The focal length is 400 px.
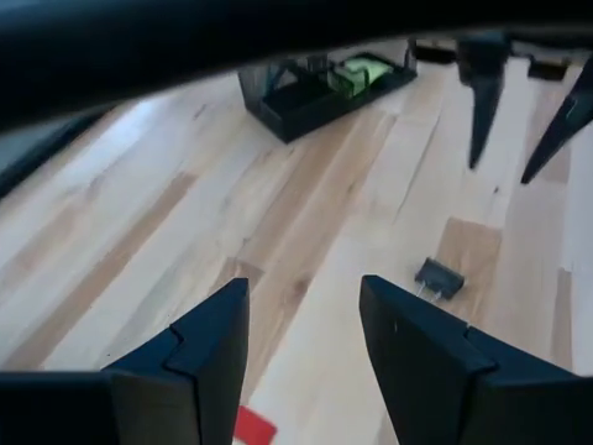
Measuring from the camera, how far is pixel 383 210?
0.396m

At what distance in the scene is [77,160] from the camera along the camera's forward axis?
50.8cm

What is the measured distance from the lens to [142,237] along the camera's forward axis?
1.330 ft

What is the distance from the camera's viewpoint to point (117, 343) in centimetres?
32.9

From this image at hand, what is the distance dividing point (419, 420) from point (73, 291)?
379 mm

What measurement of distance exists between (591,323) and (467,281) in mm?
86

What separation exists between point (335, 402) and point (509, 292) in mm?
164

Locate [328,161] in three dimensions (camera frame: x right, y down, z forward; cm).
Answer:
(3.4, -6.8, 45.3)

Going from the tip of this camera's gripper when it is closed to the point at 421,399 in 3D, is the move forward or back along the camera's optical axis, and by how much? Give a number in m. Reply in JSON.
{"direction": "back", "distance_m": 0.036}

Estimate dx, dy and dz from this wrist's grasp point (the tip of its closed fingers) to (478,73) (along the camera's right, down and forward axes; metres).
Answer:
(0.112, -0.115, 0.152)

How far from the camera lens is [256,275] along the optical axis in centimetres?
36.0

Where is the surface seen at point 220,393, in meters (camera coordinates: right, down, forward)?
(-0.014, 0.031, 0.072)

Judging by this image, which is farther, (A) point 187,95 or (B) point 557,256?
(A) point 187,95

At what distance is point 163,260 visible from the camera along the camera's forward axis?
0.382 meters

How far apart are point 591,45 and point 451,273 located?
17.7 centimetres

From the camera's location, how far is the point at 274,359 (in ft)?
1.007

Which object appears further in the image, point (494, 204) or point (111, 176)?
point (111, 176)

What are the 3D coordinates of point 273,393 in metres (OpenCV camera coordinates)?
(-0.017, 0.125, 0.289)

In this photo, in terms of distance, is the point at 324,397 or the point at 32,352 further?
the point at 32,352

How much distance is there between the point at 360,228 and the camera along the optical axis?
0.385 m

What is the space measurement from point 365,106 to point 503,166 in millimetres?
180

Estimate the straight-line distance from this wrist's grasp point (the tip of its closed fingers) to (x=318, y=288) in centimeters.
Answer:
23.9

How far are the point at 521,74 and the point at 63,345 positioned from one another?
600mm

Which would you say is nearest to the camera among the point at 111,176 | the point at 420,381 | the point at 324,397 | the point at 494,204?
the point at 420,381

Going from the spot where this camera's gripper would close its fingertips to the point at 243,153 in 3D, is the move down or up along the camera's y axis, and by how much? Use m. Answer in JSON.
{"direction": "up", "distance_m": 0.102}

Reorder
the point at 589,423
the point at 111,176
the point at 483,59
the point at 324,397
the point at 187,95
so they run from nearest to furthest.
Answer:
the point at 589,423, the point at 483,59, the point at 324,397, the point at 111,176, the point at 187,95

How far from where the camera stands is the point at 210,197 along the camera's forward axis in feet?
1.426
